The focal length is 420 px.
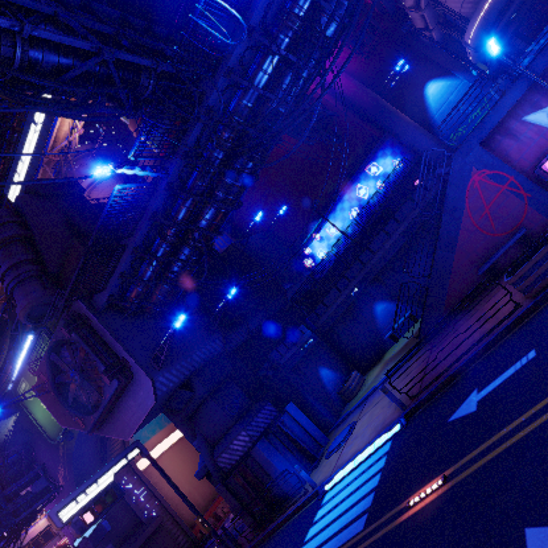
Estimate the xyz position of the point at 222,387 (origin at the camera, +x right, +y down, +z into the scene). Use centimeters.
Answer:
(-274, 582, 2241)

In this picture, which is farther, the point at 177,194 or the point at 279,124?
the point at 177,194

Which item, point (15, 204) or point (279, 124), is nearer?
point (279, 124)

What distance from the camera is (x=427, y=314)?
1999cm

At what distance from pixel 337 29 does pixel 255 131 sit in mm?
4583

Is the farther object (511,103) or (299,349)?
(299,349)

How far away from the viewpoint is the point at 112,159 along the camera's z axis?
5611 cm

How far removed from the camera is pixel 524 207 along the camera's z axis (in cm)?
1727

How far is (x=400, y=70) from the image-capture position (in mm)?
35154

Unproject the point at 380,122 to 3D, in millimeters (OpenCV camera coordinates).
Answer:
(7917, -11427, 31090)

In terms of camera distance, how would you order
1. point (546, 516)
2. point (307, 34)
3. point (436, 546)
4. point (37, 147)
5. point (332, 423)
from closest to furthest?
point (546, 516)
point (436, 546)
point (307, 34)
point (332, 423)
point (37, 147)

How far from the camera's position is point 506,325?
12879 mm

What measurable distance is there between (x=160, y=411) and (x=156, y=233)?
9278 mm

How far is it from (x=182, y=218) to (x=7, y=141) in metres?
42.2

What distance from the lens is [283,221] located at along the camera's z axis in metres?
36.9

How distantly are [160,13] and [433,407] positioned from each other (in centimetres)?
1992

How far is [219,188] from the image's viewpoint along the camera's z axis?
58.4 feet

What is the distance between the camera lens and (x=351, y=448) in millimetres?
17507

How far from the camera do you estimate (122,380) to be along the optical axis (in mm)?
18429

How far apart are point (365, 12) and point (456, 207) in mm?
19249

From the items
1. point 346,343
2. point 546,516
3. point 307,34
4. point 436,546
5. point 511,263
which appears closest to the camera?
point 546,516

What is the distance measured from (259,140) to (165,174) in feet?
12.8

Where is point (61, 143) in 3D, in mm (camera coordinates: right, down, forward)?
(-24398, -15082, 46423)
